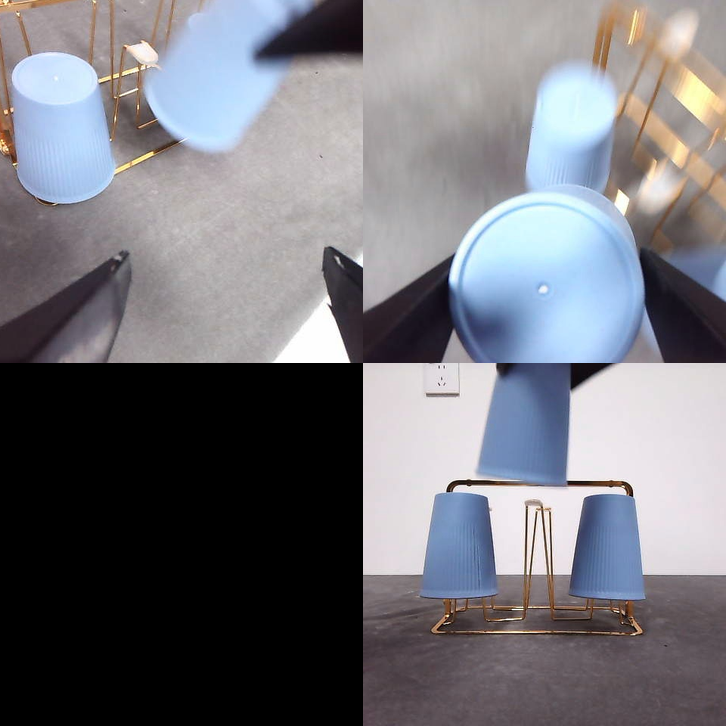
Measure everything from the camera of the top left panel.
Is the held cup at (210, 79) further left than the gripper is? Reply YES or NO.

YES

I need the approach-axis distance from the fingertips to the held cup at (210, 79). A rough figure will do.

It's 4 in.

